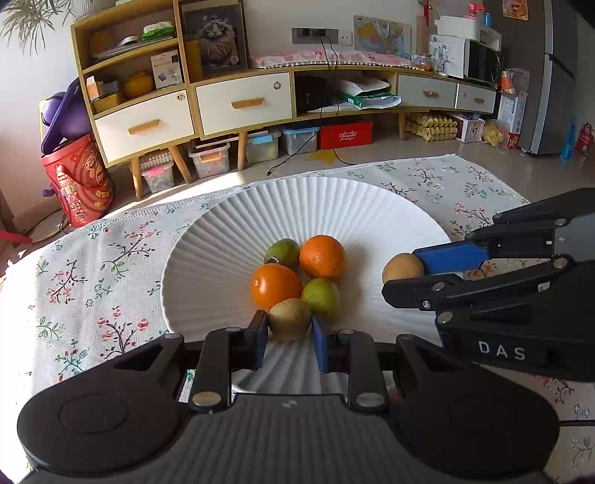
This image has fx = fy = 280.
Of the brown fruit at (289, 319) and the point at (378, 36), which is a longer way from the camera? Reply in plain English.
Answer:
That would be the point at (378, 36).
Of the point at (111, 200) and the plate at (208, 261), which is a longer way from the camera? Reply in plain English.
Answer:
That would be the point at (111, 200).
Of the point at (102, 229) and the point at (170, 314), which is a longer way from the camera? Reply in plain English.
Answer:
That would be the point at (102, 229).
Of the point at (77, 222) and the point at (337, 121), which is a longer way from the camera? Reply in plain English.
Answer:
That would be the point at (337, 121).
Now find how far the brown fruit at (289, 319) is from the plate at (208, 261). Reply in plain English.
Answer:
Just about 4 inches.
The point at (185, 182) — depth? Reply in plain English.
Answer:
It's roughly 42 inches from the lens.
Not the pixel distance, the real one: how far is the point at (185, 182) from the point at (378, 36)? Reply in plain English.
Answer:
That's roughly 50 inches.
